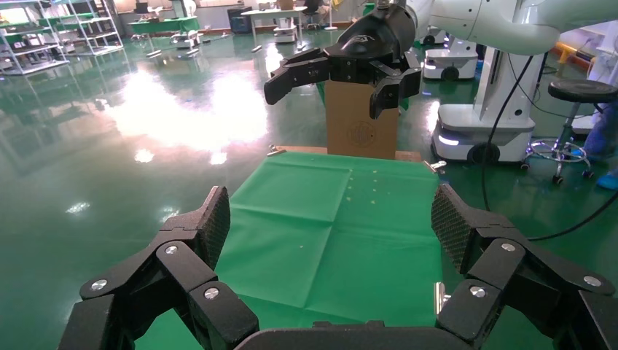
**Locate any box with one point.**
(361, 123)

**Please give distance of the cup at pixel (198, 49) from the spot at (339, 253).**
No cup visible

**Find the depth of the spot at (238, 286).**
26.1 in

